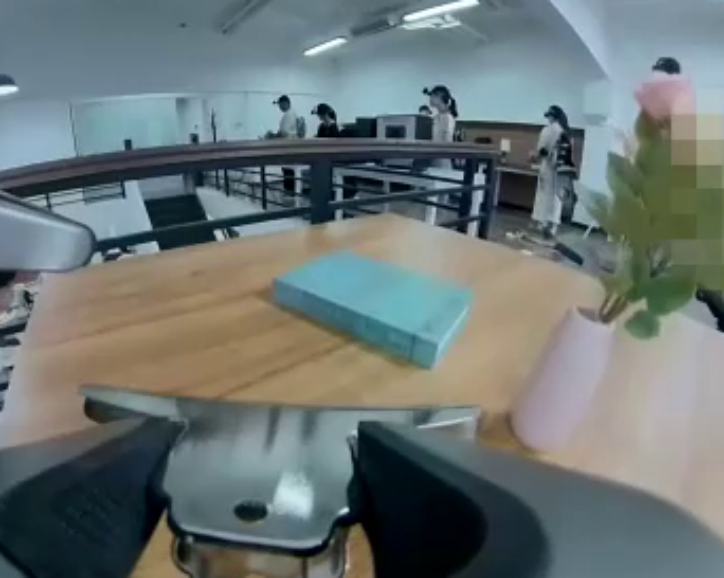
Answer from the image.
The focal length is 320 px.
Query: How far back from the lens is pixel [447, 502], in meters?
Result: Around 0.060 meters.
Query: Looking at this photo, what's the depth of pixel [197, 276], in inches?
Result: Around 20.0 inches.
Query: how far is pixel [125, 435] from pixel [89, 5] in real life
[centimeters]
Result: Around 586.9 centimeters.
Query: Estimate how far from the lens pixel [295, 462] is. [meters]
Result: Around 0.092 meters.
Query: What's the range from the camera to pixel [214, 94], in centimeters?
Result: Around 447.6 centimeters.
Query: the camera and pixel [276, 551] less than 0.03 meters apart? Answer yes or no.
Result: No.
